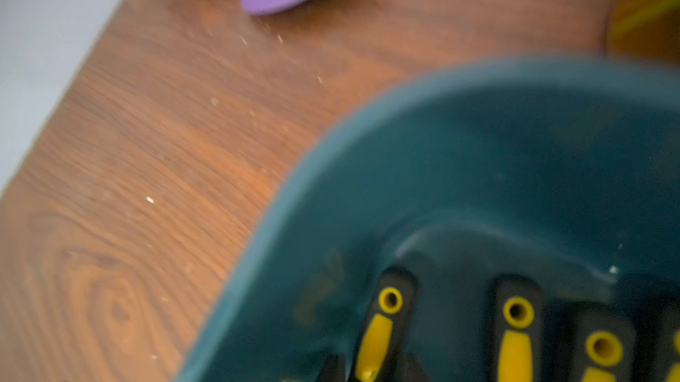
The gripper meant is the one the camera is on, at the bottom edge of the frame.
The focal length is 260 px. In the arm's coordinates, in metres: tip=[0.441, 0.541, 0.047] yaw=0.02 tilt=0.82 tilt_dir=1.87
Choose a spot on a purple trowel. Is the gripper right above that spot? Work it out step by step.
Purple trowel: at (263, 4)
Going straight down, the gripper lands at: (358, 370)
Gap right in the picture: about -0.066 m
Gap up in the picture: about 0.198 m
Picture right, in the arm's axes = (cos(yaw), sin(yaw)) = (cos(0.02), sin(0.02)) = (1.000, 0.020)
Picture up, in the arm's axes = (-sin(yaw), cos(yaw)) = (-0.020, 1.000)
Move = gap right * picture right + gap up * picture up = -0.066 * (1.000, 0.020) + 0.198 * (-0.020, 1.000) = (-0.070, 0.197) m
Target = tip + move = (0.441, 0.541) + (-0.070, 0.197) = (0.371, 0.738) m
Length of the move = sqrt((-0.070)^2 + 0.197^2) = 0.209 m
Lined up (within 0.02 m)? 0.209 >= 0.02, so no
